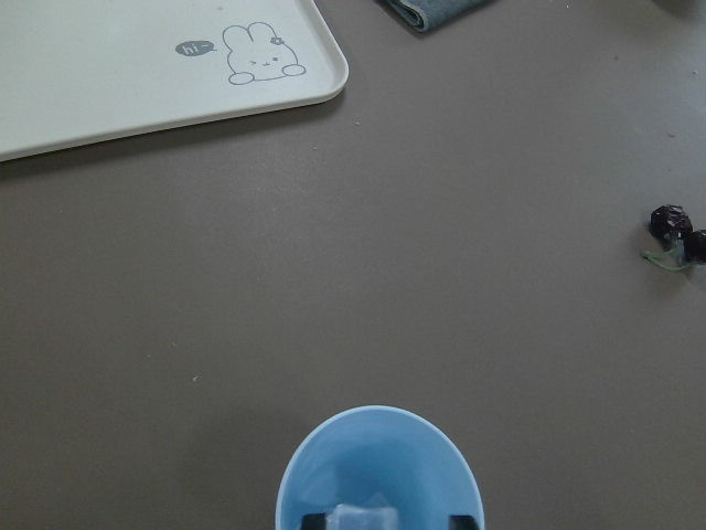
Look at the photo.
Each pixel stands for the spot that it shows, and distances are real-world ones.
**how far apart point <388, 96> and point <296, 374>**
23.4 cm

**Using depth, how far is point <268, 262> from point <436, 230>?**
11.6 cm

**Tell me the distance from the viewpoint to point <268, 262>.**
31.5 cm

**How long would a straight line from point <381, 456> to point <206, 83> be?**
28.5 cm

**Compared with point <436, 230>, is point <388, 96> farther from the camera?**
yes

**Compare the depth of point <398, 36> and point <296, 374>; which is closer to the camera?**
point <296, 374>

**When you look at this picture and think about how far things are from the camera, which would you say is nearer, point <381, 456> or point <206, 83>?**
point <381, 456>

